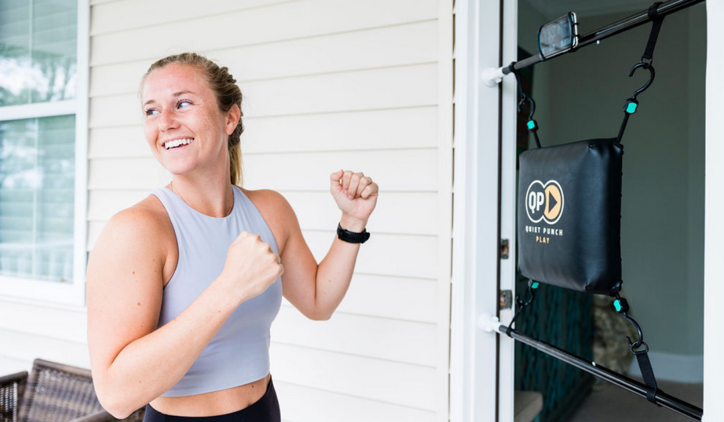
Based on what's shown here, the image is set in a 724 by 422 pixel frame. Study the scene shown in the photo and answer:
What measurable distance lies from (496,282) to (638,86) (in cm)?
347

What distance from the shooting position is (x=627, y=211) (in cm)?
459

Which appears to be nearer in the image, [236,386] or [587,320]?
[236,386]

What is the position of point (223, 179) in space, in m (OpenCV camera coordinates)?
(-0.32, -0.07, 1.26)

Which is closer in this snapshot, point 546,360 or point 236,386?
point 236,386

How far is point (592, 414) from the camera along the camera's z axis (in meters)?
3.48

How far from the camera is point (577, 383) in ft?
12.0

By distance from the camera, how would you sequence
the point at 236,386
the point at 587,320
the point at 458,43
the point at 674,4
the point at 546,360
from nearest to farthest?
the point at 674,4, the point at 236,386, the point at 458,43, the point at 546,360, the point at 587,320

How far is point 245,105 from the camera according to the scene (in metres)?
2.09

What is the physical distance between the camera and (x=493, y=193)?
1.65 metres

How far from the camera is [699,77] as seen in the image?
14.0 ft

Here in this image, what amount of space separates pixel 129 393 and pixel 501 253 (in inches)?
44.3

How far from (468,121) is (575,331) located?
2618mm

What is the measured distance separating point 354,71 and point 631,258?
12.0ft

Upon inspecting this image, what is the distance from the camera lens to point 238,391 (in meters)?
1.17

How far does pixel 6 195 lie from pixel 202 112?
2.41 metres

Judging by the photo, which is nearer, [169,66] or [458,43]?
[169,66]

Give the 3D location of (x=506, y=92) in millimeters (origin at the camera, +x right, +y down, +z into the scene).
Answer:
(438, -359, 1664)

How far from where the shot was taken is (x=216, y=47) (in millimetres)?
2152

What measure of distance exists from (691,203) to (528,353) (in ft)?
8.79

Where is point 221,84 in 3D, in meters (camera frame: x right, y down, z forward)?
(-0.32, -0.29, 1.25)

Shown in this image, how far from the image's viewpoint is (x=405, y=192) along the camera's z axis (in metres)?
1.77

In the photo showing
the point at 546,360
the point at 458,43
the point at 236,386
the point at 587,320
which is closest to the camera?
the point at 236,386
